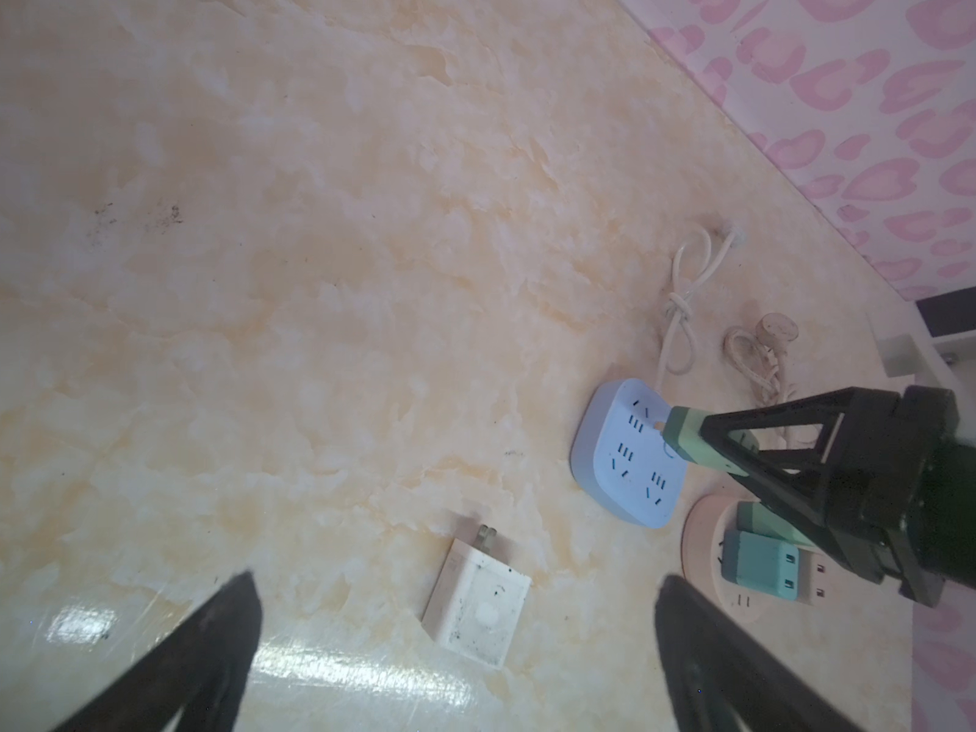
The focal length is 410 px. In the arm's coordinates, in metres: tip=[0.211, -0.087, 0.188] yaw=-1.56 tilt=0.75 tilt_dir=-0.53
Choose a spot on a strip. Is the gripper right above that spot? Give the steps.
Strip: pixel (625, 456)
Spot straight below the gripper: (321, 499)
Offset right in the image ≈ 0.228 m
Offset up in the image ≈ 0.021 m
Image right, in the arm's axes = (cos(yaw), sin(yaw)) = (cos(-1.56), sin(-1.56)) = (0.011, -1.000)
Image up, in the arm's axes = (-sin(yaw), cos(yaw)) = (1.000, 0.011)
Move = offset right × image right + offset up × image up = 0.228 × (0.011, -1.000) + 0.021 × (1.000, 0.011) = (0.024, -0.228) m
Goal = tip + move = (0.211, -0.087) + (0.024, -0.228) = (0.235, -0.315) m
Distance to move = √(0.024² + (-0.228)²) = 0.229 m
Lined up (within 0.02 m)? 0.229 ≥ 0.02, so no
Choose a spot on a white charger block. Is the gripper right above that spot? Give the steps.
White charger block: pixel (476, 602)
Spot straight below the gripper: (321, 499)
Offset right in the image ≈ 0.092 m
Offset up in the image ≈ -0.061 m
Image right, in the arm's axes = (cos(yaw), sin(yaw)) = (cos(-1.56), sin(-1.56)) = (0.011, -1.000)
Image up, in the arm's axes = (-sin(yaw), cos(yaw)) = (1.000, 0.011)
Move = offset right × image right + offset up × image up = 0.092 × (0.011, -1.000) + (-0.061) × (1.000, 0.011) = (-0.060, -0.093) m
Goal = tip + move = (0.211, -0.087) + (-0.060, -0.093) = (0.151, -0.180) m
Distance to move = √((-0.060)² + (-0.093)²) = 0.111 m
Lined up (within 0.02 m)? 0.111 ≥ 0.02, so no
